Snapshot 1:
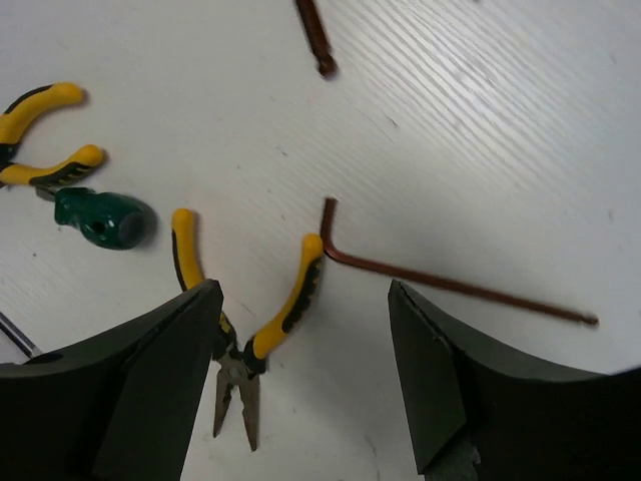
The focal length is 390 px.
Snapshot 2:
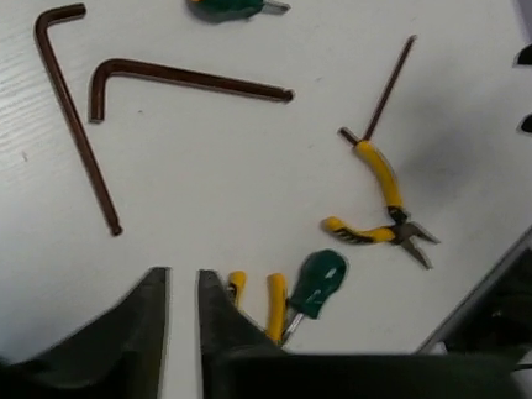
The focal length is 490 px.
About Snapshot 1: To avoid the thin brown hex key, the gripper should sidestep left.
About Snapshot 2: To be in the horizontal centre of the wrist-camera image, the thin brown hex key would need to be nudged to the right.
